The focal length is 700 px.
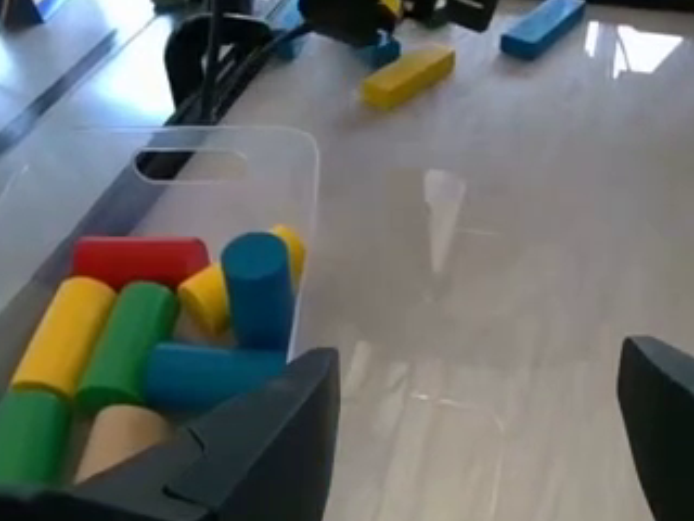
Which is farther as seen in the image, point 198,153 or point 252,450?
point 198,153

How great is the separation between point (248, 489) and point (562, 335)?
298 millimetres

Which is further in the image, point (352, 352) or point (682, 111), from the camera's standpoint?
point (682, 111)

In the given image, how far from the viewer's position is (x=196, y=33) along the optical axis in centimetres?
53.0

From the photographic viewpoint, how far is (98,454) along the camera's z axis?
27.5cm

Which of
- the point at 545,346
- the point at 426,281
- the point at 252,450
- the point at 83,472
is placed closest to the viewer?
the point at 252,450

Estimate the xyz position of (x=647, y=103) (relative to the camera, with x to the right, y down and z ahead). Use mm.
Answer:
(210, -110, 475)

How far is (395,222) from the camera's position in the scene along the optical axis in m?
0.407

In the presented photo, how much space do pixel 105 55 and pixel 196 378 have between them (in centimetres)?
237.2

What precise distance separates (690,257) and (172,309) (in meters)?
0.271

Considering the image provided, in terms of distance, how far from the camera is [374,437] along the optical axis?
0.309 metres

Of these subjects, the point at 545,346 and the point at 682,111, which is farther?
the point at 682,111

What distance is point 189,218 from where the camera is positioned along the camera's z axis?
0.414 m

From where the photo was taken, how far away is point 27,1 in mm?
2606

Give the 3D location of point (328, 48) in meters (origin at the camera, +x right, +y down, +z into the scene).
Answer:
(-0.014, -0.168, 0.557)

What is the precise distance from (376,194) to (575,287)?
13.2 centimetres

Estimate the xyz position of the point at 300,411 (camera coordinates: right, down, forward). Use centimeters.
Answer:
(-0.5, 1.7, 7.9)

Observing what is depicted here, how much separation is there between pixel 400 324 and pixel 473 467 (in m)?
0.085

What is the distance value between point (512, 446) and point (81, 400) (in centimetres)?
18.3

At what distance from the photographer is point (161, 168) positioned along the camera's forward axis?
43.9 centimetres

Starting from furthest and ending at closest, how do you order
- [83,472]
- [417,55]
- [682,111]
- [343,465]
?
1. [417,55]
2. [682,111]
3. [343,465]
4. [83,472]

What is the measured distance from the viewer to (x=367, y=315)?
0.358 m

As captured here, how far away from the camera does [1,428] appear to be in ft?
0.947
